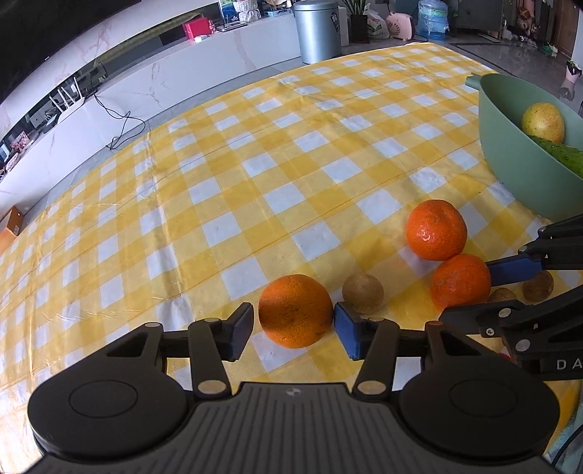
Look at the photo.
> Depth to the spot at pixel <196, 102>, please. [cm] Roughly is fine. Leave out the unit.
127
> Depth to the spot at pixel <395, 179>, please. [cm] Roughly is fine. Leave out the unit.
24
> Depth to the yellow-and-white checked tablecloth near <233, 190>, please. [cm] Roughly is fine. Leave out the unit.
26
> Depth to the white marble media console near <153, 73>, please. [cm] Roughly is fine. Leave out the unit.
111
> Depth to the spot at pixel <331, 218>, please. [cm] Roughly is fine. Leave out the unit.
22
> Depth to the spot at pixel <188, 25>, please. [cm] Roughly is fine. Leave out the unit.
112
